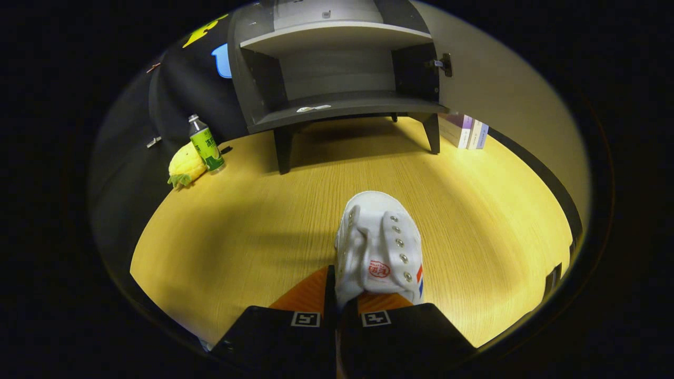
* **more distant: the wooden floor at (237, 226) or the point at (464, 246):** wooden floor at (237, 226)
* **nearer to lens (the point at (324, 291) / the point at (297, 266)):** point at (324, 291)
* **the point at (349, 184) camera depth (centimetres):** 27.5
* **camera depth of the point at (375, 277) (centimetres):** 9.9
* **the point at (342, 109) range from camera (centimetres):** 23.0
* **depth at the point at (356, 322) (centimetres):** 6.2
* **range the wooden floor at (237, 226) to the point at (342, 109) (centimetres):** 26.8
